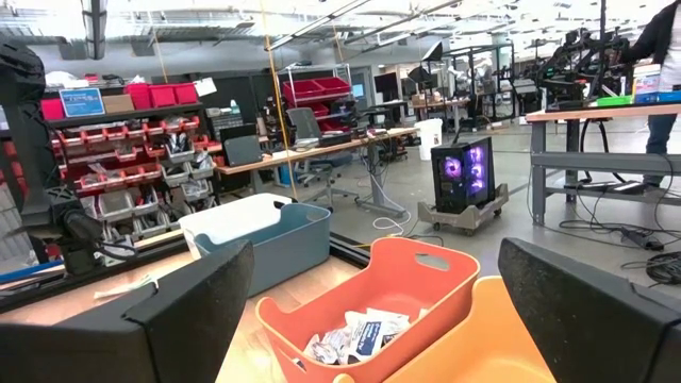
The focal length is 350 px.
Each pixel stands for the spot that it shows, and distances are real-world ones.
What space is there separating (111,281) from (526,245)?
726 mm

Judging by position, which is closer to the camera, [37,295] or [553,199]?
[37,295]

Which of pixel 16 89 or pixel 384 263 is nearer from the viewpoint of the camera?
pixel 384 263

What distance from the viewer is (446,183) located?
2599 mm

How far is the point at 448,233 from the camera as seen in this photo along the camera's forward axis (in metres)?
2.484

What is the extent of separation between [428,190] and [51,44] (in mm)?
4678

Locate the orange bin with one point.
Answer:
(372, 310)

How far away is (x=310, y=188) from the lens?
3.957m

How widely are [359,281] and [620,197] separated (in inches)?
96.62

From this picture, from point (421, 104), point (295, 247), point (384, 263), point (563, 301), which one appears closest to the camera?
point (563, 301)

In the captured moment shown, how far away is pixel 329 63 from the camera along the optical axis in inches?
192.71

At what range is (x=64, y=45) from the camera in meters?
4.092

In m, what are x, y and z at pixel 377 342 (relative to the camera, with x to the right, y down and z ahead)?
(0.034, 0.144, 0.332)

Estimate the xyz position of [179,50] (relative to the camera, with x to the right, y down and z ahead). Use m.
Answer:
(-2.138, -1.883, 4.490)

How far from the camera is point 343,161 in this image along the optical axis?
418.8cm

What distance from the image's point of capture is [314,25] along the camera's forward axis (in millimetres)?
4584

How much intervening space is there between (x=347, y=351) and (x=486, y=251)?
2.004m

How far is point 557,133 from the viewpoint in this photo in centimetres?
281.9
